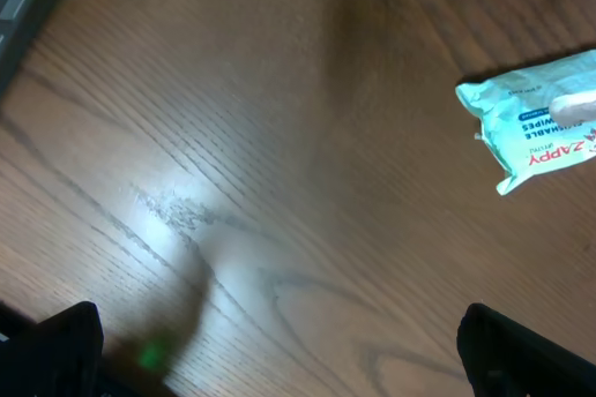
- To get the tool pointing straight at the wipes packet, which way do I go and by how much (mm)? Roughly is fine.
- That's 181 mm right and 14 mm up.
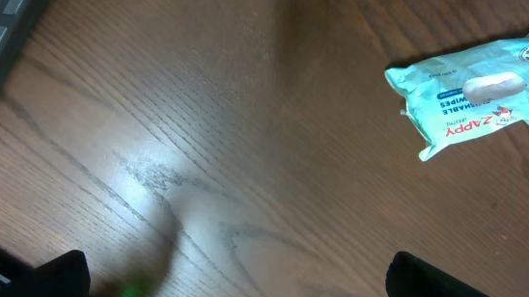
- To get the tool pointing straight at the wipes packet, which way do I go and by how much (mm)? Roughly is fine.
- That's 181 mm right and 14 mm up.
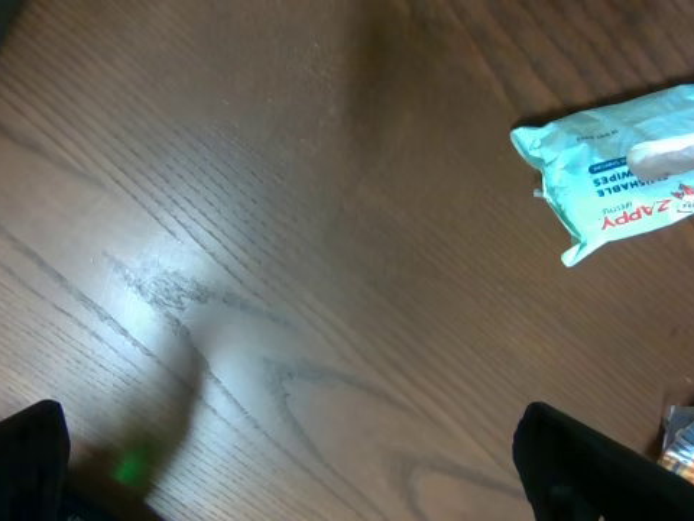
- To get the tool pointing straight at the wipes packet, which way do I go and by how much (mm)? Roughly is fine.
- That's 181 mm right and 14 mm up.
